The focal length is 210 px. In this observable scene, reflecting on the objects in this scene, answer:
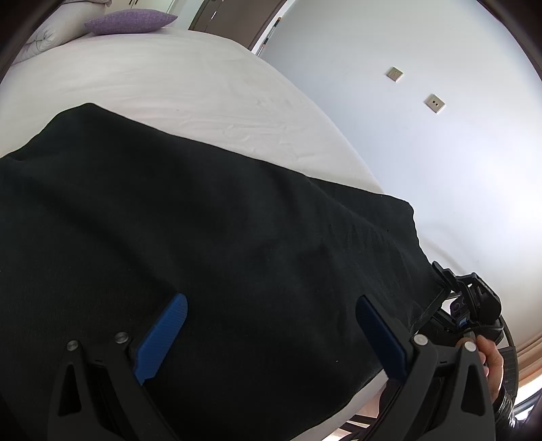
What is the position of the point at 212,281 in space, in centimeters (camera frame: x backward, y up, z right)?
(-12.1, -2.8, -3.7)

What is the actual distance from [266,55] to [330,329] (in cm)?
256.4

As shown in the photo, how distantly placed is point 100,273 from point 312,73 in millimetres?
1760

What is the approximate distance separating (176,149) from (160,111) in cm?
8.8

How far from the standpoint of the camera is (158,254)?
0.362 ft

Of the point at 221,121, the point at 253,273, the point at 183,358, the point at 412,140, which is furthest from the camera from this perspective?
the point at 412,140

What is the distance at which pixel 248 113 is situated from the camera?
25.8 centimetres

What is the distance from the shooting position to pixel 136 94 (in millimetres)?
179

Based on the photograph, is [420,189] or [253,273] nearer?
[253,273]

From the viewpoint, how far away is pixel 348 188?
250 mm

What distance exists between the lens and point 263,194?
6.89 inches

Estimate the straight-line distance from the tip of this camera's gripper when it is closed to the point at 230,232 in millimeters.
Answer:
48

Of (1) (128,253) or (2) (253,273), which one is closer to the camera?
(1) (128,253)

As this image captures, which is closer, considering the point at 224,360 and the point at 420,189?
the point at 224,360

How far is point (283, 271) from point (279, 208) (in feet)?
0.184

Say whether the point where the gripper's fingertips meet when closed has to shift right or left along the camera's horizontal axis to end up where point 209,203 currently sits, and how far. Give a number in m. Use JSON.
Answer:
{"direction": "left", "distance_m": 0.045}

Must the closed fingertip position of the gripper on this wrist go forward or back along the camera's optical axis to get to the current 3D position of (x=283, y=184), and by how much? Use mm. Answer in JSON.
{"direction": "forward", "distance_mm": 61}

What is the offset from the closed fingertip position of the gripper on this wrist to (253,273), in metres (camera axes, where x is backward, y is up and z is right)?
(-0.007, 0.009, -0.013)

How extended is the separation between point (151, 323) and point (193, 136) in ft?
0.568

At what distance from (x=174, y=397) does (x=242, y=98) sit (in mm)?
371

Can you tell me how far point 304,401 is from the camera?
105 mm

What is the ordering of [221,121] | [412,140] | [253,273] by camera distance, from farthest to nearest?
[412,140] → [221,121] → [253,273]

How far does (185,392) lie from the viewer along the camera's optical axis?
0.262ft

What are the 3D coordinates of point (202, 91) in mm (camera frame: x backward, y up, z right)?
(-248, 217, -107)

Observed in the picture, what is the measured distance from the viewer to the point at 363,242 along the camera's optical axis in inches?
8.46

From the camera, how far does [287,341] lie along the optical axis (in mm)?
125

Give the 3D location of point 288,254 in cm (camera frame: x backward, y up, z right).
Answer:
(-16.0, -1.5, 1.1)
